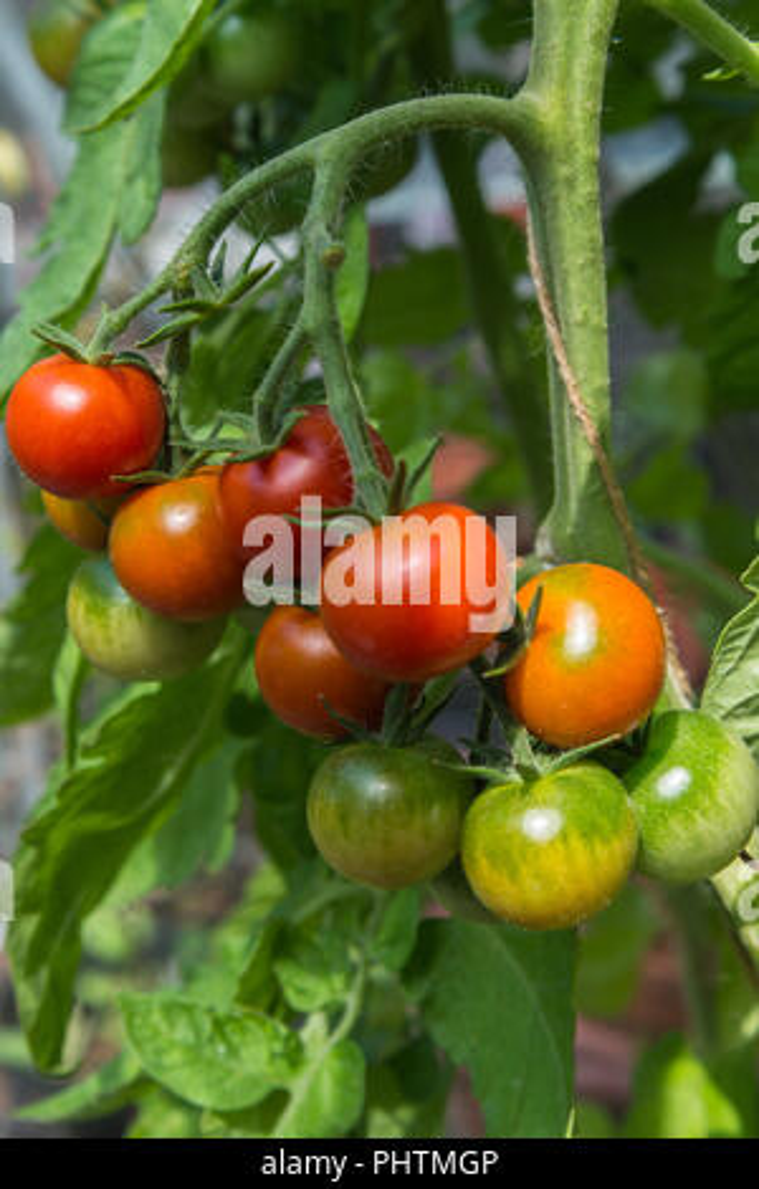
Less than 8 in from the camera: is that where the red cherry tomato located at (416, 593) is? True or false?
False.
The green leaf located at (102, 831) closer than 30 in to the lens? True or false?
True.
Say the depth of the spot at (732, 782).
Around 15.1 in.
